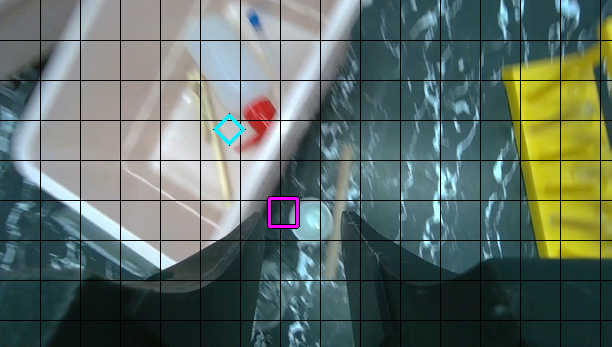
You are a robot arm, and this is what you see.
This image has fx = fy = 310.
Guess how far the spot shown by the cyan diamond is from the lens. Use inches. 15.2 inches
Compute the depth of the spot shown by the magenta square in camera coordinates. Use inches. 14.7 inches
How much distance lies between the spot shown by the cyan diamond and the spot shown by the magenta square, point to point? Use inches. 4.8 inches
